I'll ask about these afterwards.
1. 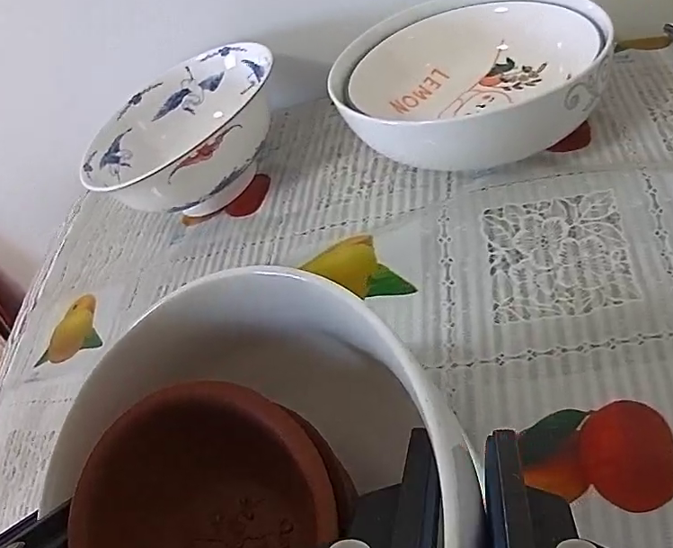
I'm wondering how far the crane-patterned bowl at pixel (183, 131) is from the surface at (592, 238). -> 377mm
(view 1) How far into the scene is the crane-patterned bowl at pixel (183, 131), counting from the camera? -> 497mm
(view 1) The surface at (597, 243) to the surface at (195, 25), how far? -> 404mm
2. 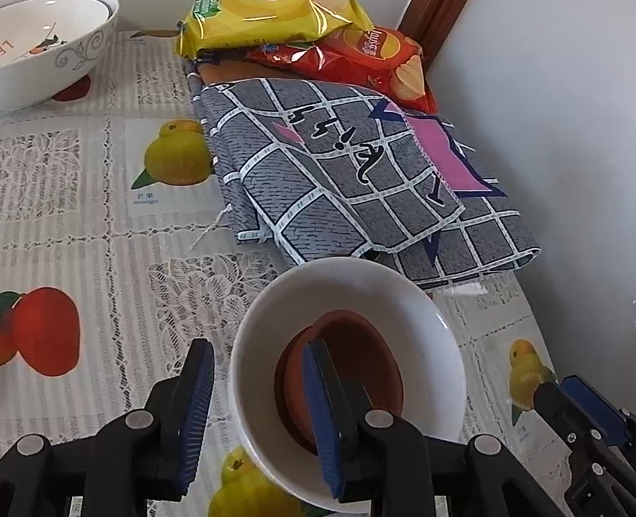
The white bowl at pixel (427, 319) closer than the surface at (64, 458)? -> no
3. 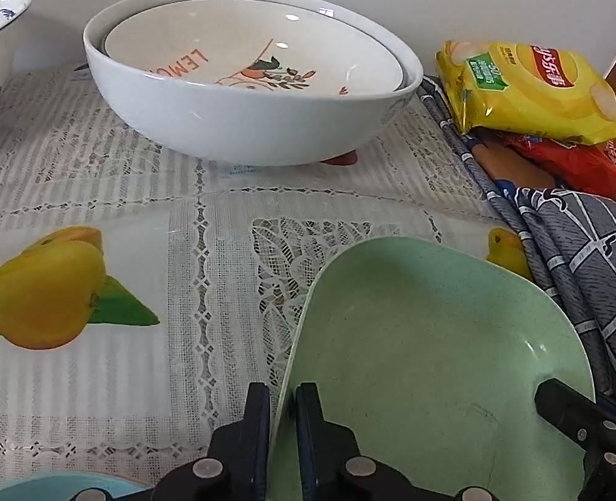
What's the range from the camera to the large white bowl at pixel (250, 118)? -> 147mm
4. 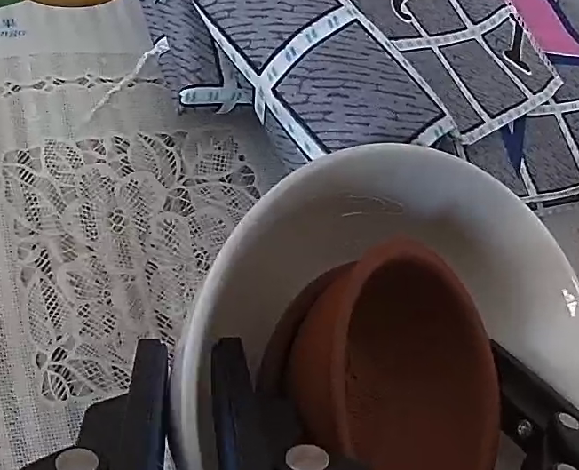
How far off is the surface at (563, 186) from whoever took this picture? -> 229mm
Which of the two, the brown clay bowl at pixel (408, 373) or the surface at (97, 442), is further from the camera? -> the brown clay bowl at pixel (408, 373)
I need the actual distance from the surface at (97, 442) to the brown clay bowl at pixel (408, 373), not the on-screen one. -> 89mm
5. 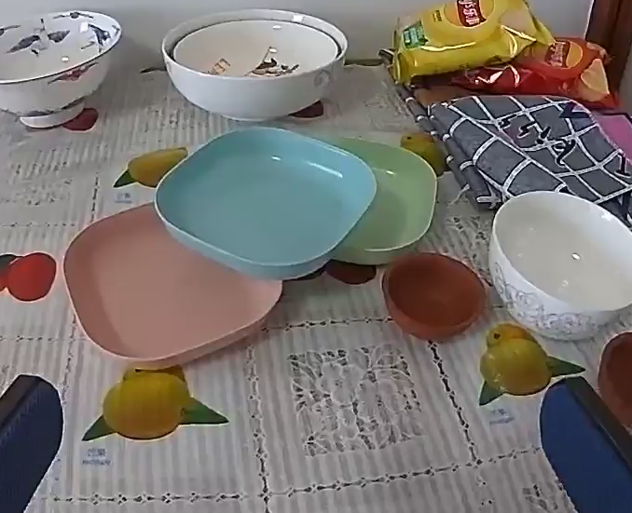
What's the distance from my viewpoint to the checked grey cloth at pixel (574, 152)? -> 521mm
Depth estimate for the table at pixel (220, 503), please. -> 295mm
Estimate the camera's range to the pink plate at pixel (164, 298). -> 394mm
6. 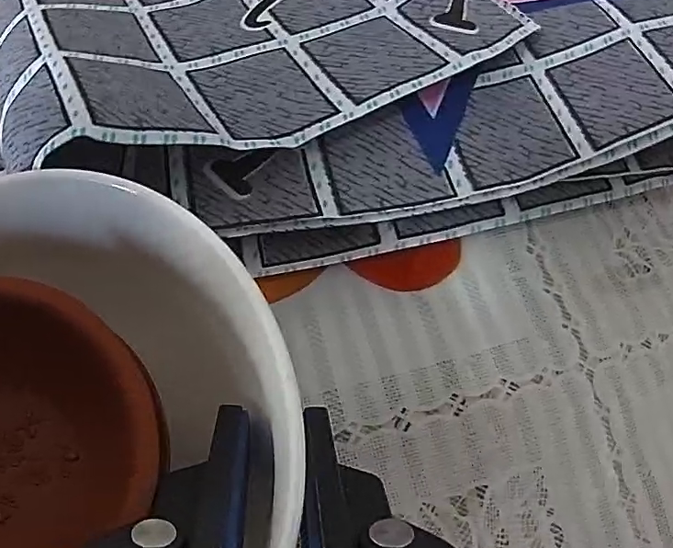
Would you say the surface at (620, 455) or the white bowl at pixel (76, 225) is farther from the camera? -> the surface at (620, 455)
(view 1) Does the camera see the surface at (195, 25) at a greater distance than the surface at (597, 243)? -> yes
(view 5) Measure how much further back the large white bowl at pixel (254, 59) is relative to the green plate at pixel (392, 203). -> 154mm
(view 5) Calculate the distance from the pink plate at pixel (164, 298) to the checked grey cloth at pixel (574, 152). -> 406mm
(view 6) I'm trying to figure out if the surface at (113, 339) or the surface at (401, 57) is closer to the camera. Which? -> the surface at (113, 339)
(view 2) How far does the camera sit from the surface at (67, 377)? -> 152mm
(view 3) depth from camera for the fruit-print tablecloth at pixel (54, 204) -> 161mm
